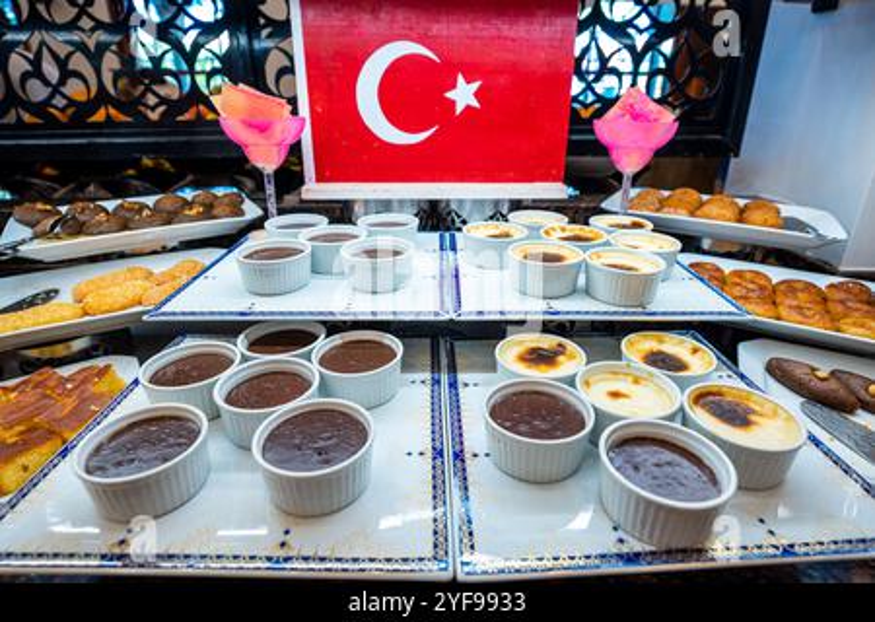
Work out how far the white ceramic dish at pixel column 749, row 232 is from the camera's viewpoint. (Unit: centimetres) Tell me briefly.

75.9cm.

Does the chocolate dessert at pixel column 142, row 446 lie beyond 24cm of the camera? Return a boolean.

True

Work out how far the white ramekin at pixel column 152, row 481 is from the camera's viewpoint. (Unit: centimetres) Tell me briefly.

The white ramekin at pixel column 152, row 481 sits about 41.2cm away.

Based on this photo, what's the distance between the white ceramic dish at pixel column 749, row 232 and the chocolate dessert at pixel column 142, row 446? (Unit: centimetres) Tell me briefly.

About 72.9cm apart.

